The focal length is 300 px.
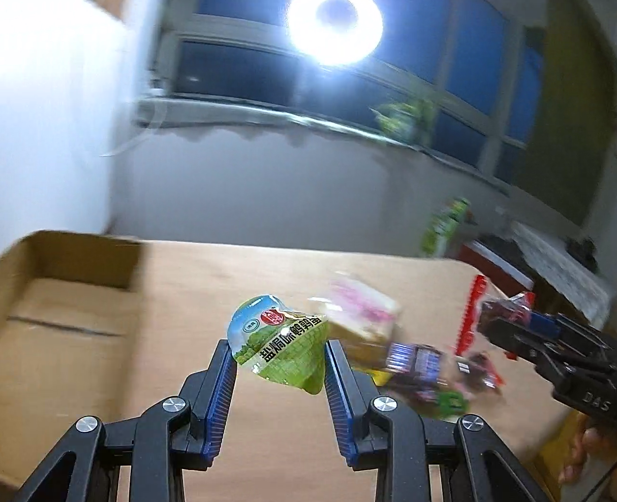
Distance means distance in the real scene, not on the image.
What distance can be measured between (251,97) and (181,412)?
159.4 centimetres

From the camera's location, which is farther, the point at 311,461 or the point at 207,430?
the point at 311,461

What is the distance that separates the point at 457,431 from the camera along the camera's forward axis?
64 millimetres

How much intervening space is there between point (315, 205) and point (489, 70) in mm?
1978

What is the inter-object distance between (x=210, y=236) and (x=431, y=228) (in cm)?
83.9

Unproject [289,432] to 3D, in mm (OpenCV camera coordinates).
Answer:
(-12, 140, 199)

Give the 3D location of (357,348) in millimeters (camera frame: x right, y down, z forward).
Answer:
(51, 97, 284)

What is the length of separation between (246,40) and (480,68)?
1650 millimetres

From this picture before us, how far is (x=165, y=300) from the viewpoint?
296 millimetres

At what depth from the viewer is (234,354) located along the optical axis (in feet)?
0.348

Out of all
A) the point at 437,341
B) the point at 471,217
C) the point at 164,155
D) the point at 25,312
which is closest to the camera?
the point at 25,312

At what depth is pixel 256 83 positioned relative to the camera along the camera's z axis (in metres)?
1.362

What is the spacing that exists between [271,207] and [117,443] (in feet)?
2.737

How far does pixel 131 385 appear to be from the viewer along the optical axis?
7.55 inches

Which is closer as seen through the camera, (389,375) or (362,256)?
(389,375)

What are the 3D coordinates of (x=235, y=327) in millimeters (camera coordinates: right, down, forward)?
(-29, 30, 113)

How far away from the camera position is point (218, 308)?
31.0cm

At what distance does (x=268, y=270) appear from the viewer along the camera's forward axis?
40.1 centimetres

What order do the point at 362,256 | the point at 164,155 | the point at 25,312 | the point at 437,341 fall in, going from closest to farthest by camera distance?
1. the point at 25,312
2. the point at 437,341
3. the point at 362,256
4. the point at 164,155

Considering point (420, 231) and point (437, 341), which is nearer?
point (437, 341)

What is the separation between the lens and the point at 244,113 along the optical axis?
0.717 meters

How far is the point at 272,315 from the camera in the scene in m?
0.117

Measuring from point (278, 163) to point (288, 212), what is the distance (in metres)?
0.154
